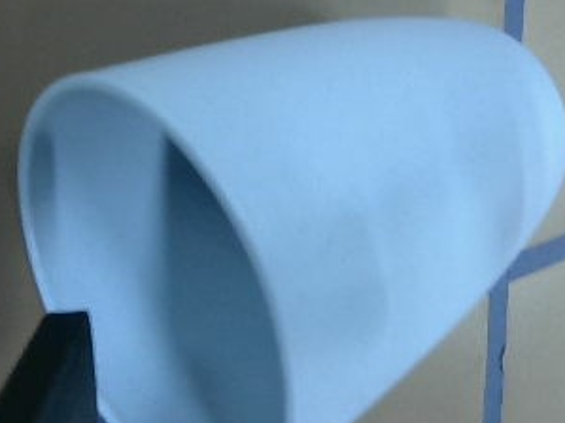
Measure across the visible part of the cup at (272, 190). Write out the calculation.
Real span ≈ 7.2 cm
Opposite edges: (150, 59), (425, 354)
Span in pixels = sqrt((425 - 150)^2 + (354 - 59)^2) = 403 px
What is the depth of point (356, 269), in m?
0.135
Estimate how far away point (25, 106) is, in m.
0.176
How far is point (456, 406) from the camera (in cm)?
28.8
